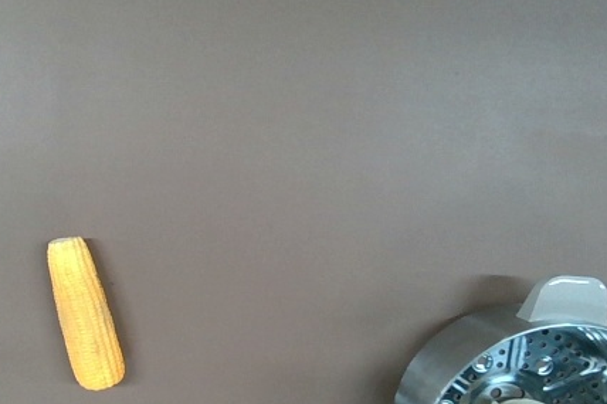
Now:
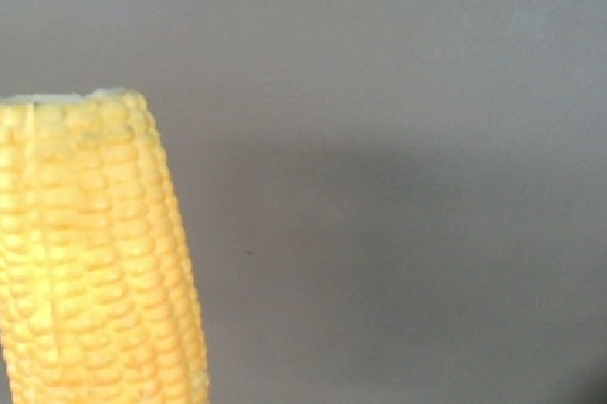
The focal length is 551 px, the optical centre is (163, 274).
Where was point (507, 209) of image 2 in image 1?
[275, 243]
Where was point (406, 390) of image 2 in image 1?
[241, 382]
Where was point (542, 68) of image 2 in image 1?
[271, 156]
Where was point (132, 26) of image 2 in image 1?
[25, 150]
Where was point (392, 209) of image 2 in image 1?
[200, 249]
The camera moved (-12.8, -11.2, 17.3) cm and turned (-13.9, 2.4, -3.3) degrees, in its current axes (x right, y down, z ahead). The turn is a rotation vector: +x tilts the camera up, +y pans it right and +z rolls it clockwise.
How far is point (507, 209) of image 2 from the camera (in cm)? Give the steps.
In image 1: (275, 243)
Lens distortion: small
With the camera's turn undone = (275, 243) rotated by (13.9, -2.4, 3.3) degrees = (261, 111)
Shift in x = 261 - 507 = -246 px
Pixels from centre = 261 - 163 = 98 px
Depth = (focal length * move right - pixels from centre * move ahead) / shift = (551 * (-12.8) - 98 * 17.3) / (-246) = (-7052.8 - 1695.4) / (-246) = -8748.2 / (-246) = 35.6 cm
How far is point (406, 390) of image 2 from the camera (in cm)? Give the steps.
In image 1: (241, 382)
Lens distortion: small
With the camera's turn undone = (241, 382) rotated by (13.9, -2.4, 3.3) degrees = (214, 250)
Shift in x = 214 - 406 = -192 px
Pixels from centre = 214 - 163 = 51 px
Depth = (focal length * move right - pixels from centre * move ahead) / shift = (551 * (-12.8) - 51 * 17.3) / (-192) = (-7052.8 - 882.3) / (-192) = -7935.1 / (-192) = 41.3 cm
